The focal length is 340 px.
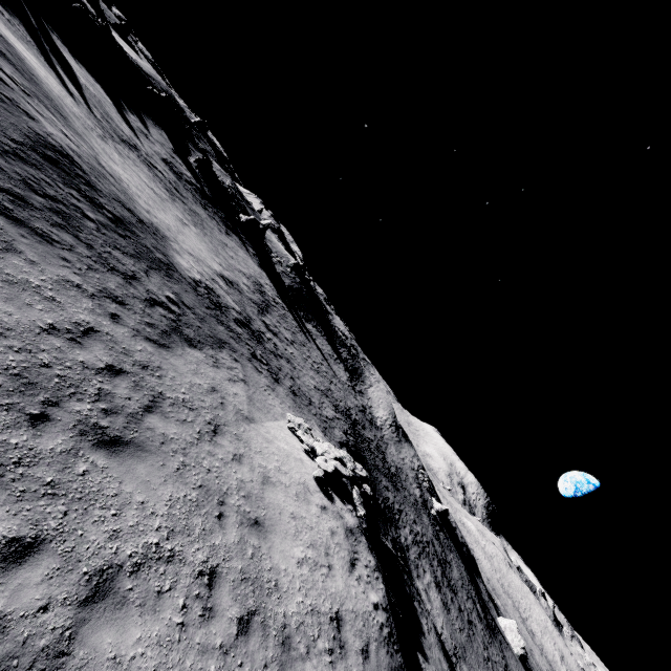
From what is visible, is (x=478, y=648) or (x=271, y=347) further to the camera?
(x=478, y=648)

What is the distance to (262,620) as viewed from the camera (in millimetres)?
6695

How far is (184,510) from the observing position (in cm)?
677

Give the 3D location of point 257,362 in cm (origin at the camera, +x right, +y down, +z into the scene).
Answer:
(-442, 151, 1900)

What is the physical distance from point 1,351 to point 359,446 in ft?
123

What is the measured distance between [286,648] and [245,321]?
732 inches

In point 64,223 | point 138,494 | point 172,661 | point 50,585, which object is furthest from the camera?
point 64,223

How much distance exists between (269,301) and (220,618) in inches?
1473

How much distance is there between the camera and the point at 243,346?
18.2 metres

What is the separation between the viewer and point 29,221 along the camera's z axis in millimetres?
8148

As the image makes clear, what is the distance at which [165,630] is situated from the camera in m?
4.94

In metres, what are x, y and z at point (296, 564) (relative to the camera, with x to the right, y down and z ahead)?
(-1.01, 5.89, 8.62)

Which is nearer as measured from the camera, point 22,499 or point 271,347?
point 22,499

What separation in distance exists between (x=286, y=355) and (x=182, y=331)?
62.5 ft

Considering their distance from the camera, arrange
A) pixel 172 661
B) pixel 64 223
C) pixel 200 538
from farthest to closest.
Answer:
pixel 64 223 > pixel 200 538 > pixel 172 661

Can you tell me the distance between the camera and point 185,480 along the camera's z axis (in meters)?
7.34

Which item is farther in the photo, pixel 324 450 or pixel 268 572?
pixel 324 450

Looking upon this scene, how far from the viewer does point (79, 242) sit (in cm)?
950

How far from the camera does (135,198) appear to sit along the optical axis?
55.2 ft

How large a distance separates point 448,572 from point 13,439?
54132 mm

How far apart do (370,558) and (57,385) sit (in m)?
11.2

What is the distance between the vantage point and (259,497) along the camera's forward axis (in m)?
9.36

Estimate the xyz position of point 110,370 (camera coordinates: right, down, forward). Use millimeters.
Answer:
(-5025, 785, 7496)
